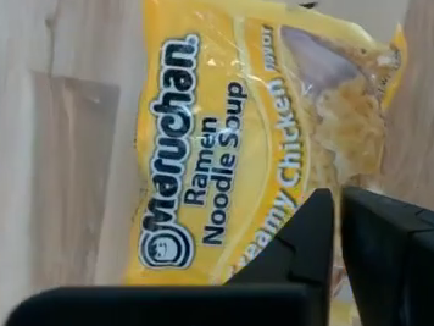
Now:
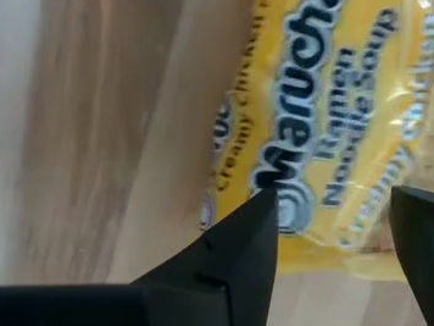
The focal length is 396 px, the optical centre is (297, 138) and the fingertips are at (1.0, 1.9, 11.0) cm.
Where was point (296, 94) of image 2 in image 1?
[171, 157]
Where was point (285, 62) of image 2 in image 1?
[159, 135]
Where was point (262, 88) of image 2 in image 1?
[144, 155]
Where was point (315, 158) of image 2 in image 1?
[187, 205]
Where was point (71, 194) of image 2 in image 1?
[61, 242]
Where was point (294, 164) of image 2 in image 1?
[167, 210]
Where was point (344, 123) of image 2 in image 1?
[207, 176]
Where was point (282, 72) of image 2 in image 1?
[157, 142]
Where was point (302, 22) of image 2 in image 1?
[166, 104]
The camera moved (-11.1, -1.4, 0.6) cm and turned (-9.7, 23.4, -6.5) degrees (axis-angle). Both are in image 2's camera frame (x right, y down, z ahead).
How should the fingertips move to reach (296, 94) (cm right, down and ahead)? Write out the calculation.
Same point in image 1: (171, 157)
Lens distortion: small
Without the rotation = (171, 157) rotated by (9.7, -23.4, 6.5) degrees = (-48, 55)
Disparity in x = -48 - 296 = -344 px
Pixels from centre = -48 - 297 = -345 px
Depth = (focal length * move right - pixels from centre * move ahead) / disparity = (396 * (-11.1) - (-345) * 0.6) / (-344) = (-4395.6 - (-207)) / (-344) = -4188.6 / (-344) = 12.2 cm
Right of the camera = (x - centre x) * depth / focal length = (296 - 297) * 12.2 / 396 = 0.0 cm
Down from the camera = (y - centre y) * depth / focal length = (94 - 138) * 12.2 / 396 = -1.4 cm
Offset = (right, down, depth) - fingertips = (0.0, -1.4, 12.2) - (1.0, 1.9, 11.0) = (-1.0, -3.3, 1.2) cm
Between the fingers? no
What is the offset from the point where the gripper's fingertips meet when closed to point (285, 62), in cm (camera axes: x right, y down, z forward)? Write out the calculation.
Same point in image 1: (159, 135)
Lens distortion: small
Without the rotation = (159, 135) rotated by (9.7, -23.4, 6.5) degrees = (-68, 24)
Disparity in x = -68 - 285 = -353 px
Pixels from centre = -68 - 297 = -365 px
Depth = (focal length * move right - pixels from centre * move ahead) / disparity = (396 * (-11.1) - (-365) * 0.6) / (-353) = (-4395.6 - (-219)) / (-353) = -4176.6 / (-353) = 11.8 cm
Right of the camera = (x - centre x) * depth / focal length = (285 - 297) * 11.8 / 396 = -0.4 cm
Down from the camera = (y - centre y) * depth / focal length = (62 - 138) * 11.8 / 396 = -2.3 cm
Offset = (right, down, depth) - fingertips = (-0.4, -2.3, 11.8) - (1.0, 1.9, 11.0) = (-1.4, -4.2, 0.8) cm
Between the fingers? no
